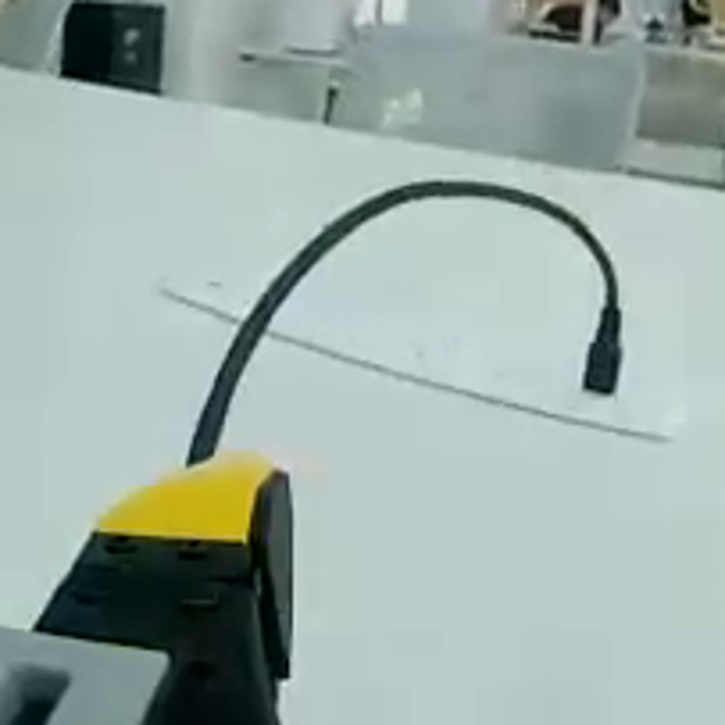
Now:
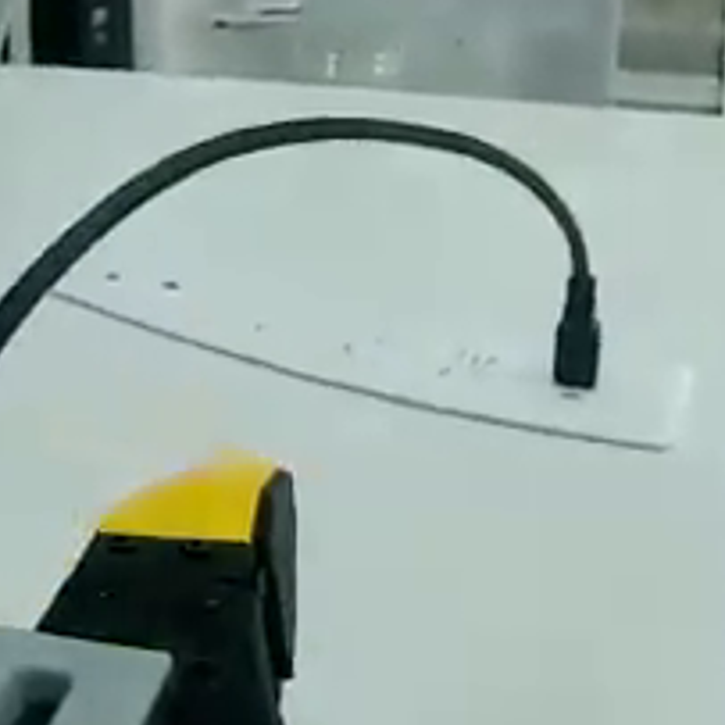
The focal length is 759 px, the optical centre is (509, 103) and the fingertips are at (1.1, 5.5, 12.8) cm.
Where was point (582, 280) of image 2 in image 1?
[612, 311]
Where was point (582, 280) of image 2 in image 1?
[612, 311]
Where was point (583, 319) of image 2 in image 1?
[610, 341]
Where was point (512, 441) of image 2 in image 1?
[524, 423]
